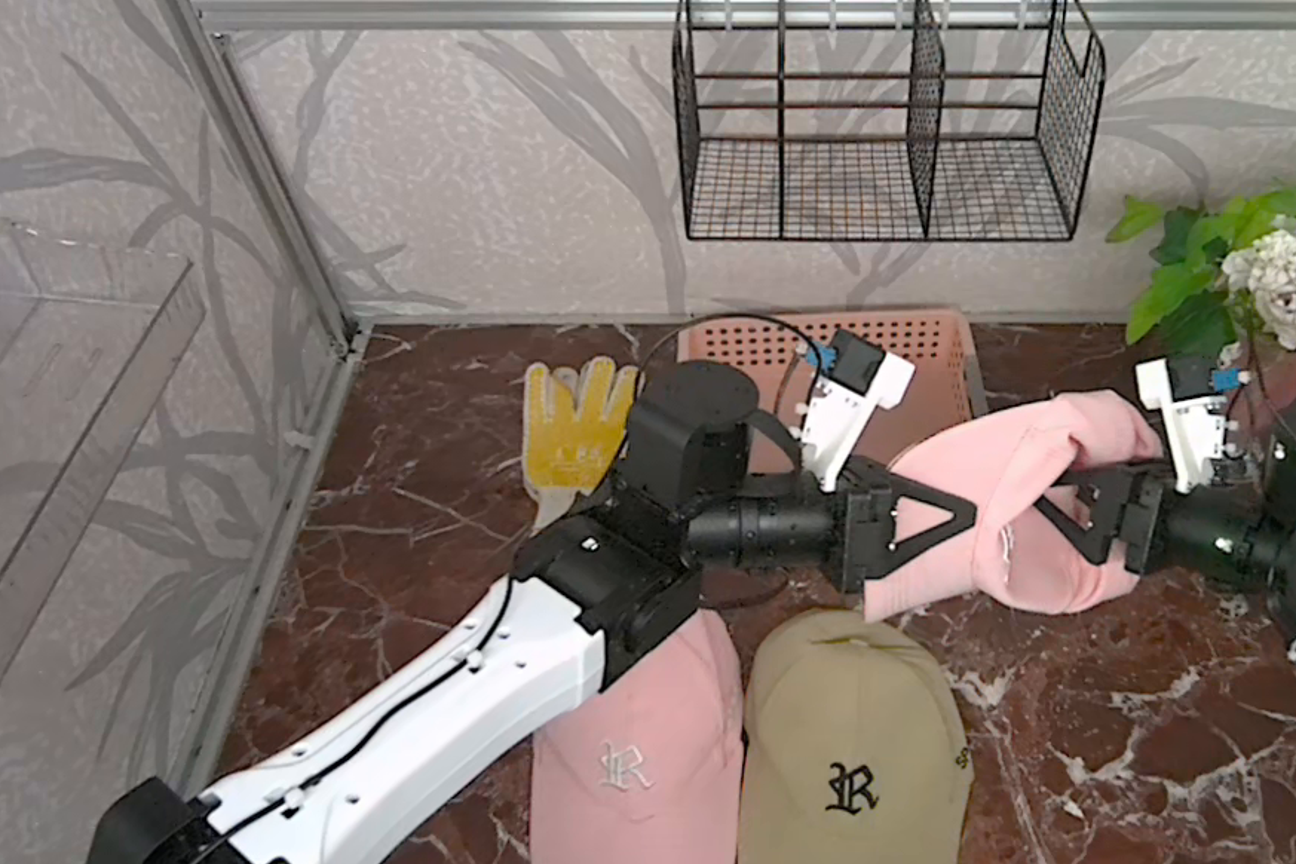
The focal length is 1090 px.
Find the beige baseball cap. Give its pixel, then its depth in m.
(857, 780), 0.831 m
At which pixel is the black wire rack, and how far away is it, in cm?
(799, 115), 106.7 cm
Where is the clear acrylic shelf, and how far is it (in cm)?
(36, 382), 75.8 cm
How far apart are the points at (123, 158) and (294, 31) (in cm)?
19.2
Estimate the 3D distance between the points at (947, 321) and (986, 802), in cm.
48.1
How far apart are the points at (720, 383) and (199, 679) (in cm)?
71.1
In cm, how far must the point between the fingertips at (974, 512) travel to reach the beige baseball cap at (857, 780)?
26.8
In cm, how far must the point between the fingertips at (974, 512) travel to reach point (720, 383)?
19.5
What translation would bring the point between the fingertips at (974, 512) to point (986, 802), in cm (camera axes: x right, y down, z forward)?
4.0, 25.4, 20.2
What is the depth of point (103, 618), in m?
0.885
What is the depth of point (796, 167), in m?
1.105
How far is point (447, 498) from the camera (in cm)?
108.1
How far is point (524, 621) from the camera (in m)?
0.536
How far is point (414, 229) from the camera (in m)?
1.171
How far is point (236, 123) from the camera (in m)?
1.027
